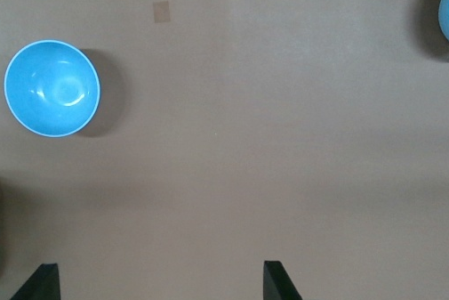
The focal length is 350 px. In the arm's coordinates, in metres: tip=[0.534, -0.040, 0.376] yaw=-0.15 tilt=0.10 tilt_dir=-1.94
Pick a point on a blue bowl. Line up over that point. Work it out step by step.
Blue bowl: at (51, 78)
Where the gripper would land: (183, 133)
Gap right in the picture ≈ -0.198 m
Gap up in the picture ≈ 0.089 m
Picture right, in the arm's axes = (cos(yaw), sin(yaw)) = (cos(-0.15), sin(-0.15)) = (0.989, -0.149)
Picture up, in the arm's axes = (-sin(yaw), cos(yaw)) = (0.149, 0.989)
Move = gap right · picture right + gap up · picture up = -0.198 · (0.989, -0.149) + 0.089 · (0.149, 0.989) = (-0.183, 0.118) m
Target = tip + move = (0.534, -0.040) + (-0.183, 0.118) = (0.351, 0.078) m
Distance to move = √((-0.183)² + 0.118²) = 0.218 m
Lined up already (within 0.02 m)? 0.218 ≥ 0.02, so no
